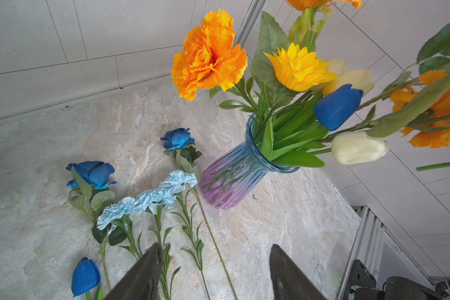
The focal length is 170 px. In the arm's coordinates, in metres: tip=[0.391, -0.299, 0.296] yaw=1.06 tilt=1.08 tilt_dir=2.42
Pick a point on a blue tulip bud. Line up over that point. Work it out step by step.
Blue tulip bud: at (336, 106)
Spot straight below the gripper: (160, 262)
Gap right in the image ≈ 0.120 m
Gap up in the image ≈ 0.119 m
Image right, in the arm's axes = (cos(yaw), sin(yaw)) = (cos(1.06), sin(1.06)) = (0.489, 0.872)
Image up, in the arm's axes = (-sin(yaw), cos(yaw)) = (-0.872, 0.489)
Move = gap right × image right + gap up × image up = 0.120 × (0.489, 0.872) + 0.119 × (-0.872, 0.489) = (-0.045, 0.163) m
New position = tip + move = (0.391, -0.299) + (-0.045, 0.163) = (0.346, -0.136) m
Distance to move = √((-0.045)² + 0.163²) = 0.169 m
Lined up to begin with (within 0.02 m)? 0.169 ≥ 0.02, so no
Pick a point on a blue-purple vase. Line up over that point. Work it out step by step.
Blue-purple vase: at (232, 182)
Spot straight below the gripper: (160, 262)
Gap right in the image ≈ 0.097 m
Gap up in the image ≈ 0.116 m
Image right, in the arm's axes = (cos(yaw), sin(yaw)) = (cos(1.06), sin(1.06)) = (0.489, 0.872)
Image up, in the arm's axes = (-sin(yaw), cos(yaw)) = (-0.872, 0.489)
Move = gap right × image right + gap up × image up = 0.097 × (0.489, 0.872) + 0.116 × (-0.872, 0.489) = (-0.054, 0.141) m
New position = tip + move = (0.391, -0.299) + (-0.054, 0.141) = (0.337, -0.158) m
Distance to move = √((-0.054)² + 0.141²) = 0.151 m
Lined up to begin with (within 0.02 m)? 0.151 ≥ 0.02, so no
